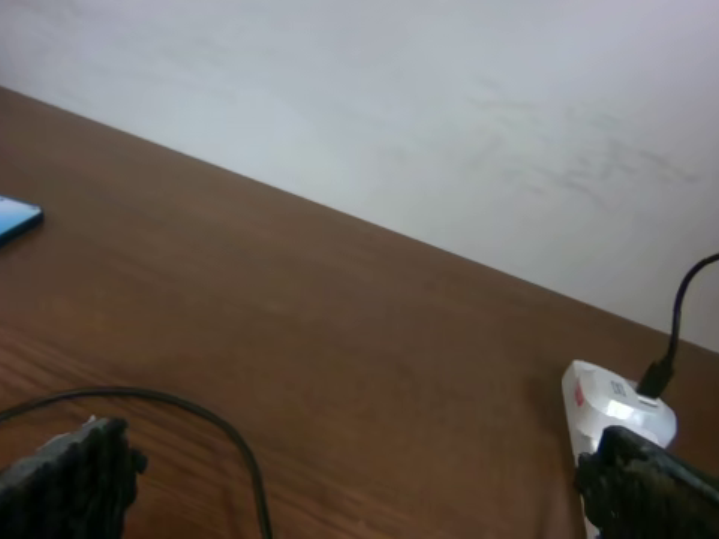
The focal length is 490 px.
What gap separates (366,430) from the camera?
0.331m

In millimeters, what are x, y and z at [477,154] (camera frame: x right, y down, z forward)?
(139, -135, 572)

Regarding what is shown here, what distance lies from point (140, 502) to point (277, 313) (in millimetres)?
191

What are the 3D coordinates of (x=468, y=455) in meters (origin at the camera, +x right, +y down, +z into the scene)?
(0.076, 0.130, 0.337)

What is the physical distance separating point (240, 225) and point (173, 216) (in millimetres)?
69

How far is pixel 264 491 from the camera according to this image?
0.887 feet

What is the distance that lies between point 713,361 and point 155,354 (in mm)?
620

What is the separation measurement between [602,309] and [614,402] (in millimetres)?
308

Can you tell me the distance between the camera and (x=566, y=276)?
60.8cm

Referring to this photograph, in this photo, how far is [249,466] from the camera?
28.1cm

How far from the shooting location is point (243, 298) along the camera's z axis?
42.0 cm

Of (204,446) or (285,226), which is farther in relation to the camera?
(285,226)

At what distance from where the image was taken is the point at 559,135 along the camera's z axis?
0.542 meters

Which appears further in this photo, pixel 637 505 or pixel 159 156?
pixel 159 156

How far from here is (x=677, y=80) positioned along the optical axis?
0.492 m

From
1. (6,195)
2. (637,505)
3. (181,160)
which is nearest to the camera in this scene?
(637,505)

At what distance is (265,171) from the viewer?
0.645 metres

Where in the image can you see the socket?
(616,419)

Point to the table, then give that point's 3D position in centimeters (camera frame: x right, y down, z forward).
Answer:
[355,330], at (-0.3, 5.3, 42.7)
